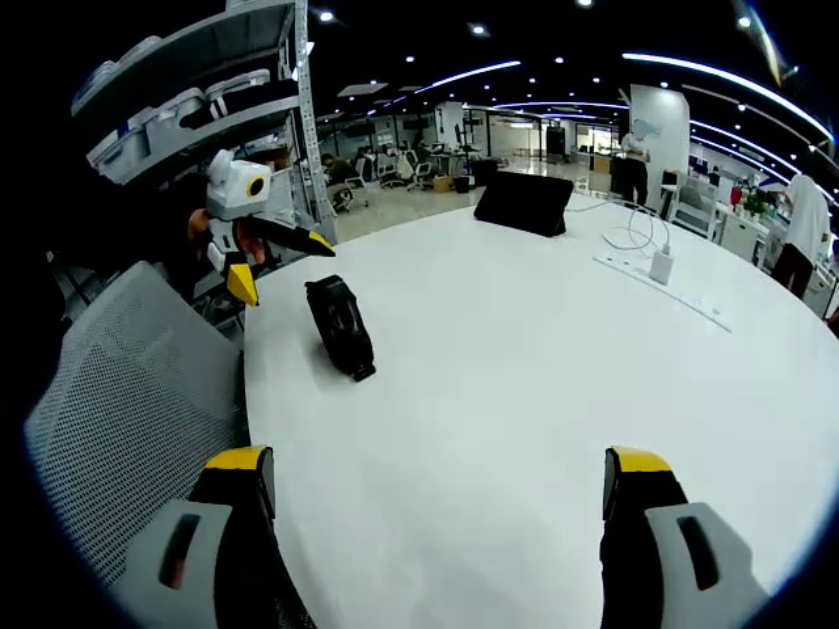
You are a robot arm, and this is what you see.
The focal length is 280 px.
Length of the tape measure near (x=340, y=328) (longest side) in cm? Digits only. 11.1
distance from camera to the tape measure near (x=340, y=328) in cm? Digits only. 26.0
